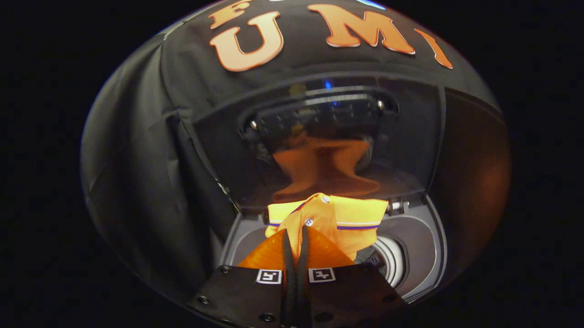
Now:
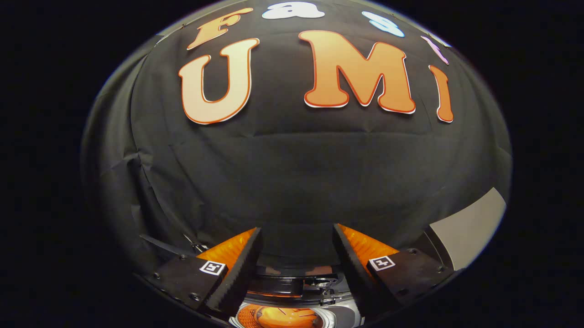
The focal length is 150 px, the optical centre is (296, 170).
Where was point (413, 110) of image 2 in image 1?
[413, 52]
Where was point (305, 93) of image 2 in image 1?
[326, 38]
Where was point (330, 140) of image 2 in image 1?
[354, 67]
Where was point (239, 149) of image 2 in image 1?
[280, 81]
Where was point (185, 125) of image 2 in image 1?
[223, 77]
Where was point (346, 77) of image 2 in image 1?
[353, 29]
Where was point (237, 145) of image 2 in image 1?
[278, 79]
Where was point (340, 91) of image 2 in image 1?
[352, 37]
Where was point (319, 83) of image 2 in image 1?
[334, 32]
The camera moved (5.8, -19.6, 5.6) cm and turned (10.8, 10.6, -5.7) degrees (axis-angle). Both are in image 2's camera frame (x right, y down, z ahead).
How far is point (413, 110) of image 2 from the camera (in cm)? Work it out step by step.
Same point in image 1: (413, 52)
Lens distortion: too large to triangulate
Depth by eye ≈ 31.5 cm
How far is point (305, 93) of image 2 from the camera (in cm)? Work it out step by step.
Same point in image 1: (326, 38)
Lens distortion: too large to triangulate
Depth by eye ≈ 32.6 cm
